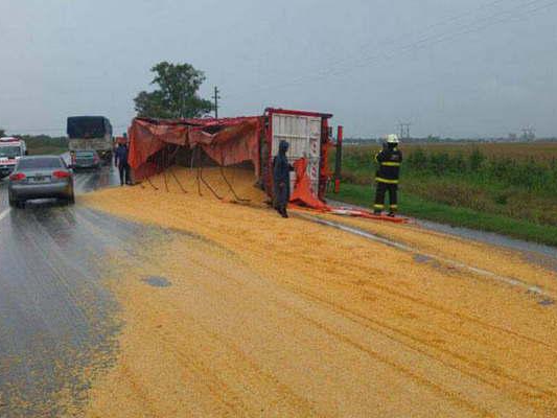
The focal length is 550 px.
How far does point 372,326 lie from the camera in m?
5.32

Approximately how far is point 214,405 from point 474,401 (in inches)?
70.9

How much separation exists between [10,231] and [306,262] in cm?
665

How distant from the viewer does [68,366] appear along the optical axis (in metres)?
4.49

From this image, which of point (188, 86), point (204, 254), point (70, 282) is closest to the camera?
point (70, 282)

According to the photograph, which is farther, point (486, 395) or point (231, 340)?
point (231, 340)

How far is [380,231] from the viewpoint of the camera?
10946 mm

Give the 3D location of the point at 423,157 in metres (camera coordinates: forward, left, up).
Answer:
(29.90, -7.89, 2.81)

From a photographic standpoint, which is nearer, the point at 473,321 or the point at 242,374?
the point at 242,374

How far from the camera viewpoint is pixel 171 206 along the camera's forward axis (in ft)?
49.0

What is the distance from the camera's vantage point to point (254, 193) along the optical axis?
15712 mm

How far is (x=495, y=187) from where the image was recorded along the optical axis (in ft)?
70.7

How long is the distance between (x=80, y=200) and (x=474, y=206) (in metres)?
11.9

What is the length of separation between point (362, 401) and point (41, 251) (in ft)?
22.7

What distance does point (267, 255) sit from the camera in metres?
8.44

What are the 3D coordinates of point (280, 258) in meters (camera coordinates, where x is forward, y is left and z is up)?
(8.23, -0.03, -0.74)

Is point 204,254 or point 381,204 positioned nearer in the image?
point 204,254

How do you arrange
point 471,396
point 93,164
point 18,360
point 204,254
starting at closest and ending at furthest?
point 471,396 < point 18,360 < point 204,254 < point 93,164

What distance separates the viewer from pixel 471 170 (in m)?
26.4

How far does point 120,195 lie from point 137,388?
48.3ft

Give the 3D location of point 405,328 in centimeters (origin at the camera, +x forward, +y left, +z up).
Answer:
(526, -122, -114)

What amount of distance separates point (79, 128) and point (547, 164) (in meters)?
27.1

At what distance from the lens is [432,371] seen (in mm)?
4305
